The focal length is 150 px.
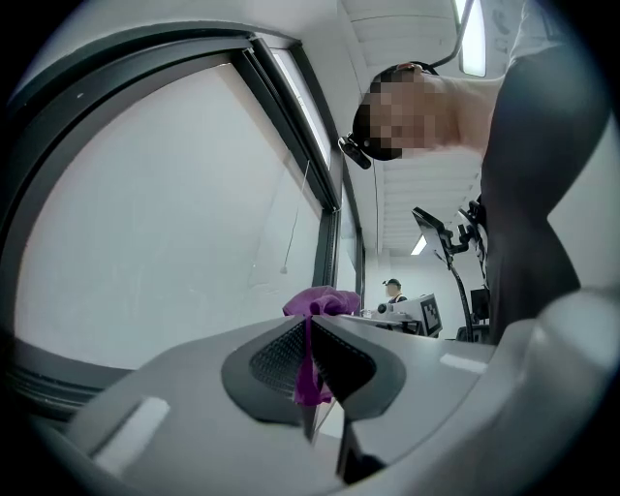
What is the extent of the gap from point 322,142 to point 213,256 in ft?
4.16

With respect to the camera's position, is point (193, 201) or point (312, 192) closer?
point (193, 201)

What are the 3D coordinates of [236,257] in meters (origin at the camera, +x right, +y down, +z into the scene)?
(-0.183, 0.026, 0.339)

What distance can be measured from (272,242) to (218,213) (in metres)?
0.21

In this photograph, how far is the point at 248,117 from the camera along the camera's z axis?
0.33 m

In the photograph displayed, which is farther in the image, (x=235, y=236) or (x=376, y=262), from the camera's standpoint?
(x=376, y=262)

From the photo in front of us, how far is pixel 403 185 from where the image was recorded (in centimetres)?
202.0

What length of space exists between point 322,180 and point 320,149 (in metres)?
0.17

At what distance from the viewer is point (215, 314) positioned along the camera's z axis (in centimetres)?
27.0

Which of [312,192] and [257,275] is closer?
[257,275]

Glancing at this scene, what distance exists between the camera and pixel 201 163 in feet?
0.78

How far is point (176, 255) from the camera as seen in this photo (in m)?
0.20

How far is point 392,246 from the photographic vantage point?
13.204 ft

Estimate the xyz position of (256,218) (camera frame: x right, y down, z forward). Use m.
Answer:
(-0.157, -0.082, 0.403)

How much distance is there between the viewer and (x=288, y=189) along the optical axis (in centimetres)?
55.3

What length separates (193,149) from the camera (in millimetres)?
214

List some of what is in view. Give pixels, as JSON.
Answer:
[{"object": "distant person", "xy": [391, 290]}, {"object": "stand", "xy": [436, 242]}, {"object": "cloth", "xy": [325, 303]}]

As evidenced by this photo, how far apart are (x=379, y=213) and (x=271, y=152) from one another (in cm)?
266.6
